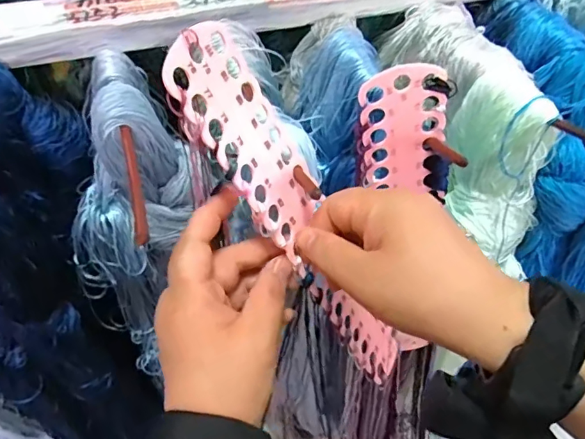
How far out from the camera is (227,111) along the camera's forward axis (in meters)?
0.269

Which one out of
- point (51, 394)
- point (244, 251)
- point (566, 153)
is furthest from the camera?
point (566, 153)

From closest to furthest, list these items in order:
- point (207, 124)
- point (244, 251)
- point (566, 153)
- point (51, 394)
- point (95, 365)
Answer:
point (207, 124)
point (244, 251)
point (51, 394)
point (566, 153)
point (95, 365)

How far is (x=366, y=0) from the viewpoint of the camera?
45.1 cm

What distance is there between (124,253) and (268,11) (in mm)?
247

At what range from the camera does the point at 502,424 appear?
245mm

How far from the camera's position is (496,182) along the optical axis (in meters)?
0.423

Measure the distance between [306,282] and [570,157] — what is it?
279 mm

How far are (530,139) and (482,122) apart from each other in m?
0.046

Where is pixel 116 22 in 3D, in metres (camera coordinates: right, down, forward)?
(-0.141, -0.157, 0.390)

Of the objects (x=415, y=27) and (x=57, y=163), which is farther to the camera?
(x=415, y=27)

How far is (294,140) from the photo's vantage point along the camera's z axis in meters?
0.323

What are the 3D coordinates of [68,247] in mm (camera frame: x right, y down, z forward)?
(-192, 24, 420)

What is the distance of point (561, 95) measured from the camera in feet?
1.435

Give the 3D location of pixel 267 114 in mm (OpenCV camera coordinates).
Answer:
(-15, -63, 295)

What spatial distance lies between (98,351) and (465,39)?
461mm

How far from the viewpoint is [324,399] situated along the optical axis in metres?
0.652

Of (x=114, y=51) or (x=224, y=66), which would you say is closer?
(x=224, y=66)

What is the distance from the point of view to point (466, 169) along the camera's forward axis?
43.7 centimetres

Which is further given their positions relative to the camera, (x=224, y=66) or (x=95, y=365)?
(x=95, y=365)

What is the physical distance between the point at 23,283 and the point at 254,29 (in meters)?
0.280

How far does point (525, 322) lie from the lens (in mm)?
234

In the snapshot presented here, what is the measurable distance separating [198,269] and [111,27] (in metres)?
0.237
